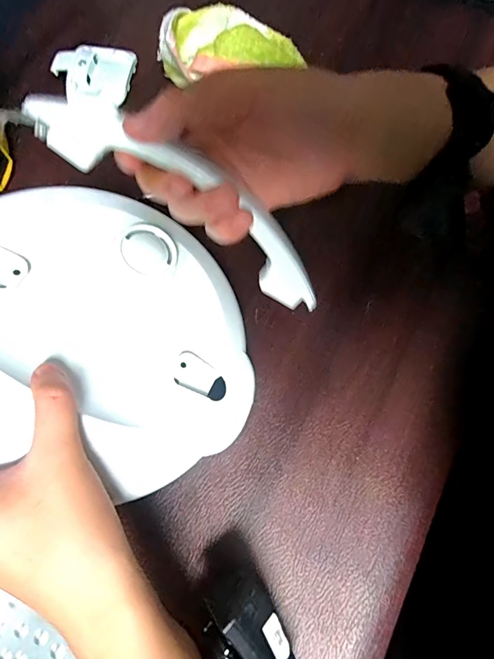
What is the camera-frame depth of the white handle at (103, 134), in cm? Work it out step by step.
Edge pixels: (24, 102), (316, 298)
Physical size across the line of sight: about 18.1 cm
Apparent size = sqrt((316 - 24)^2 + (298 - 102)^2) = 352 px
Focal length: about 400 px
Distance = focal length * physical size / apparent size = 400 * 18.1 / 352 = 20.6 cm
